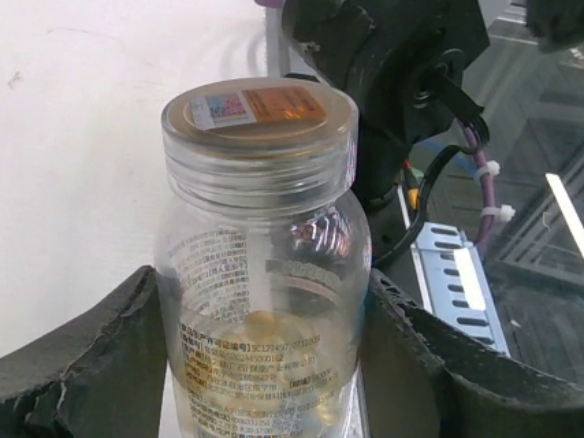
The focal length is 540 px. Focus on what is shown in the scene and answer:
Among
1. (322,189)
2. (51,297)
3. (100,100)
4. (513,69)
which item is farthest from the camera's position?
(513,69)

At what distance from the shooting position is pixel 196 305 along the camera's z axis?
0.364ft

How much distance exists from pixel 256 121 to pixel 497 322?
24.3 centimetres

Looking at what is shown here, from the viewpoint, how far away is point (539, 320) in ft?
1.009

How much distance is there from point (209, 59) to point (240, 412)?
1.063 feet

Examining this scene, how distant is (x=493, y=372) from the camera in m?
0.079

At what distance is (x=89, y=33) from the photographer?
0.387 metres

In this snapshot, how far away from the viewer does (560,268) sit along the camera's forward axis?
33.7 centimetres

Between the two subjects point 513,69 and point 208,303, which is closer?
point 208,303

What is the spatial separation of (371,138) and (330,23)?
0.061 meters

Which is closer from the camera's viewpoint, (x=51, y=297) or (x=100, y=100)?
(x=51, y=297)

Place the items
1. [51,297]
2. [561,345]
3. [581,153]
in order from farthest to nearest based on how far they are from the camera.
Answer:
[581,153] → [561,345] → [51,297]

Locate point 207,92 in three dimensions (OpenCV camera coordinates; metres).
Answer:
(-0.018, -0.027, 0.115)

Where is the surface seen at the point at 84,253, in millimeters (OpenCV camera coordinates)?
(-106, 18, 268)

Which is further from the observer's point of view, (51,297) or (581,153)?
(581,153)

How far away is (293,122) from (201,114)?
0.019 m

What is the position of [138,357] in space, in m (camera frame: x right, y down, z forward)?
(-0.030, 0.027, 0.105)

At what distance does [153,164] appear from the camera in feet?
1.040

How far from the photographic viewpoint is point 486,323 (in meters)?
0.298

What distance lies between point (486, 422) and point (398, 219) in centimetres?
26.8

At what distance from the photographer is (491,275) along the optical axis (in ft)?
1.057

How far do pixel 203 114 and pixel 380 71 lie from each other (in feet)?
0.437

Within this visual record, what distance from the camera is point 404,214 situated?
335 mm
